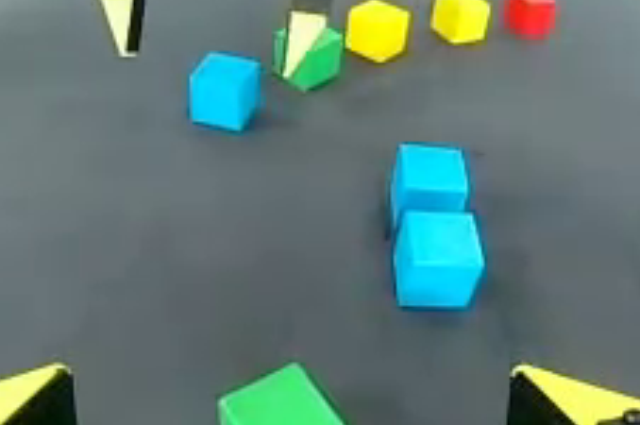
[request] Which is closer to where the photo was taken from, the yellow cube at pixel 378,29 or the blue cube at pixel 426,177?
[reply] the blue cube
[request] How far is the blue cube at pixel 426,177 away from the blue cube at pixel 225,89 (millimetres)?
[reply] approx. 118 mm
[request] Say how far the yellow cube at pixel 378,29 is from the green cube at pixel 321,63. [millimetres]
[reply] approx. 53 mm
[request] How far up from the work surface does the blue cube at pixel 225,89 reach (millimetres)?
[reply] approx. 28 mm
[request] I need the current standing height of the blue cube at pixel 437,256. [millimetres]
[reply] approx. 29 mm
